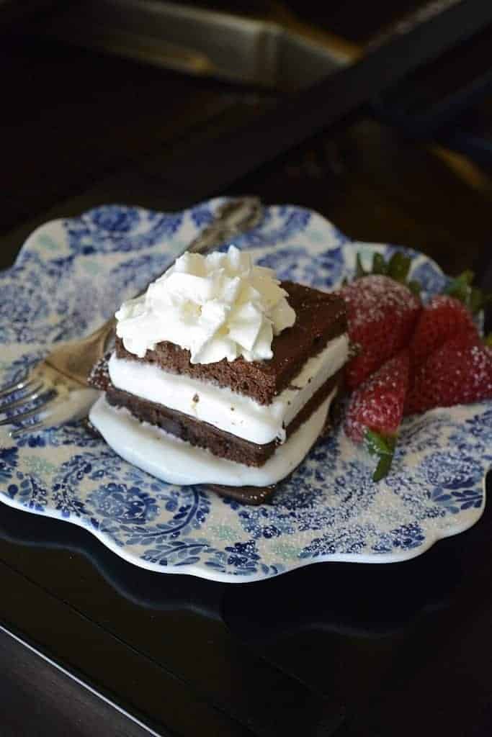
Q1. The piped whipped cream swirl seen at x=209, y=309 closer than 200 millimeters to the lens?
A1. no

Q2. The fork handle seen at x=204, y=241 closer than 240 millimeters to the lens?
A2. no

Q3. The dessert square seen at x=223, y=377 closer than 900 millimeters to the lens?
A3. yes

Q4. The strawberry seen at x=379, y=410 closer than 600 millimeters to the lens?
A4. yes

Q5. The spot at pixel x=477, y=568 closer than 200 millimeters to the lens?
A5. no

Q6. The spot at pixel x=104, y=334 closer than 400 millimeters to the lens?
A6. no

